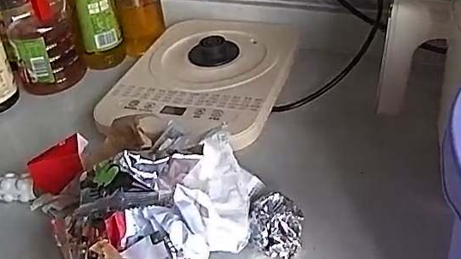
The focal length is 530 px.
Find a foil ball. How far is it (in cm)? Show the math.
Pixel: (279, 224)
Edges: (273, 258), (278, 191)
Apparent size = sqrt((278 - 273)^2 + (258 - 191)^2) = 67 px
Real size: about 4.7 cm
Depth = focal length * real size / apparent size = 530 * 4.7 / 67 = 37.2 cm
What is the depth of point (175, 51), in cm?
59.3
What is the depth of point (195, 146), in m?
0.379
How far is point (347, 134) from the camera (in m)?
0.477
